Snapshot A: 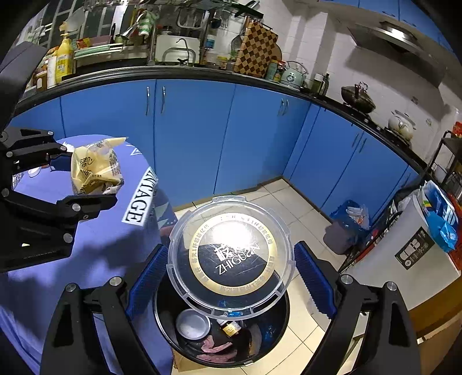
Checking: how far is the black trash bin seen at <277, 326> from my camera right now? It's roughly 0.226 metres from the lens.
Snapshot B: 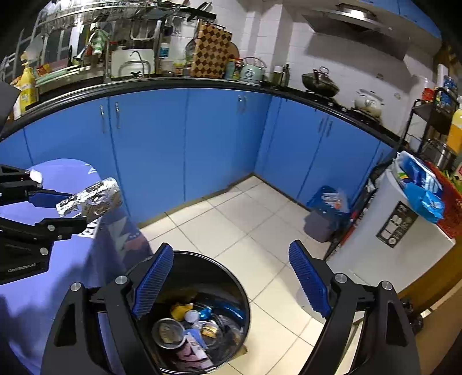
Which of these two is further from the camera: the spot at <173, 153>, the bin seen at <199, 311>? The spot at <173, 153> is the farther one.
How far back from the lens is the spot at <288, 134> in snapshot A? 1.167 metres.
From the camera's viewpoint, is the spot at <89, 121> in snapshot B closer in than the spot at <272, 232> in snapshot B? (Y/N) Y
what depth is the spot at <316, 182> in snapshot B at About 1.139 metres from the camera.
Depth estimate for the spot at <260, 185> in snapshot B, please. Roughly 1.468 metres.
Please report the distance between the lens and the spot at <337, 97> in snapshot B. Around 1.178 metres.
